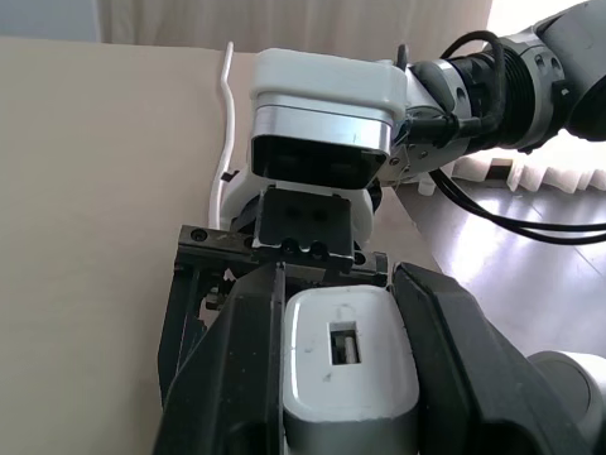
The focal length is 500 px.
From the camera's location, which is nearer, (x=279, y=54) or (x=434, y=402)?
(x=434, y=402)

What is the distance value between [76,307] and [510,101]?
0.265 meters

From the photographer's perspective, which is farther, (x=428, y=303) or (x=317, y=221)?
(x=317, y=221)

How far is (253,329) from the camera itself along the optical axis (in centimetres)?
7.5

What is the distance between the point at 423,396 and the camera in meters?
0.073

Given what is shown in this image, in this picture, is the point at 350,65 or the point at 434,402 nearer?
the point at 434,402

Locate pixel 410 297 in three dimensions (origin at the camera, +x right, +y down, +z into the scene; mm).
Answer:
(18, 12, 86)

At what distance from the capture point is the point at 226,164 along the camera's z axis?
0.400 metres

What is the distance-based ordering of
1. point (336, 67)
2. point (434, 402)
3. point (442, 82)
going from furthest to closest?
1. point (442, 82)
2. point (336, 67)
3. point (434, 402)

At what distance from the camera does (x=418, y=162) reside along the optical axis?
281 millimetres

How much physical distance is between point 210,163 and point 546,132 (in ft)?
0.808

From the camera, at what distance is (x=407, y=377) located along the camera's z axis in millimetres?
74

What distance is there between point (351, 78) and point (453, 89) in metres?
0.146

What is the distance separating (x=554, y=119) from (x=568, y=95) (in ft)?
0.050

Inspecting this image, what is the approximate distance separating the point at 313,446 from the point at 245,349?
1.8 centimetres

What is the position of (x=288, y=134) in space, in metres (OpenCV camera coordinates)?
(-0.004, -0.028, 0.149)

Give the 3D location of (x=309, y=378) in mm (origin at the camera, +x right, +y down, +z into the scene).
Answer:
(1, 23, 75)

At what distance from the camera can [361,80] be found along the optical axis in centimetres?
15.2

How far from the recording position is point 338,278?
18.5 centimetres

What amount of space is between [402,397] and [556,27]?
0.307 m

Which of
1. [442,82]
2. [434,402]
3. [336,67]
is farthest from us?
[442,82]

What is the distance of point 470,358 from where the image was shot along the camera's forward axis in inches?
2.60

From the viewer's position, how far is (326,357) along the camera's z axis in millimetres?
79
